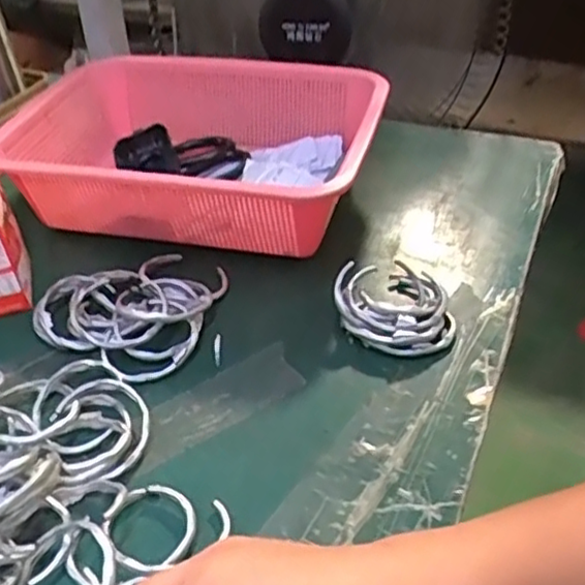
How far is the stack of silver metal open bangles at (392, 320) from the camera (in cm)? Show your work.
Opposite edges: (339, 318), (454, 318)
Physical span: about 8.0 cm
Apparent span = 454 - 339 = 115 px
Focal length: about 690 px
Depth = focal length * physical span / apparent span = 690 * 8.0 / 115 = 48.0 cm
